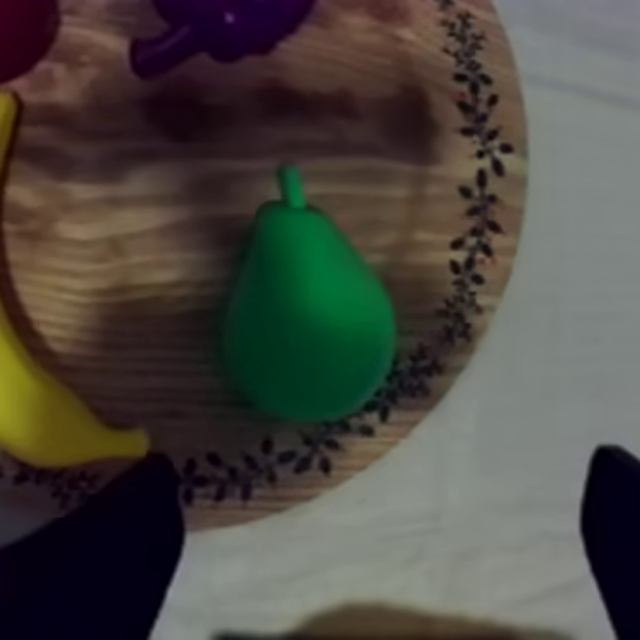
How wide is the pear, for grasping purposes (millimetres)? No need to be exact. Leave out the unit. 56
